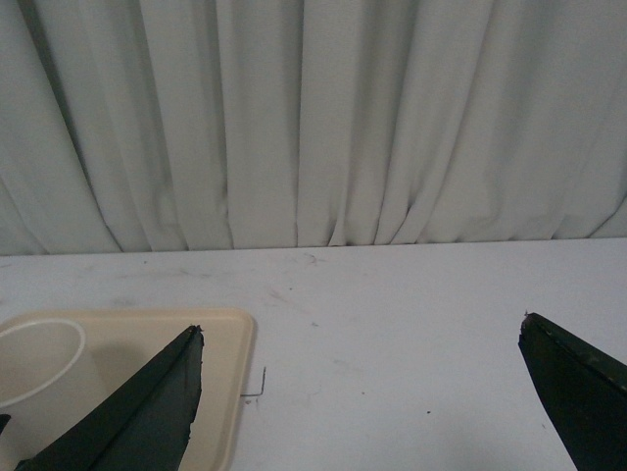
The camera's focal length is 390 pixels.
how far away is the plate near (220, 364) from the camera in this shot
16.8 inches
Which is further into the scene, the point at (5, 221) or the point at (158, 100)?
the point at (5, 221)
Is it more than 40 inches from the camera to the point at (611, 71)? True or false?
false
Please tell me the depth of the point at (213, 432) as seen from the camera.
14.0 inches
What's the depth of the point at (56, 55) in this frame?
17.6 inches
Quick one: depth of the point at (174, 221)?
22.8 inches
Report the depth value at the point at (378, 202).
22.9 inches
